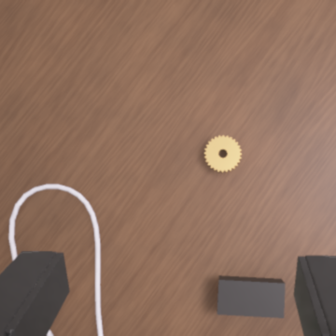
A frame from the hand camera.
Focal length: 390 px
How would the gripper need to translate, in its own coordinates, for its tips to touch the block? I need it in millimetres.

36 millimeters right / 156 millimeters down / 172 millimeters forward

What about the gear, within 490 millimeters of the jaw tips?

yes

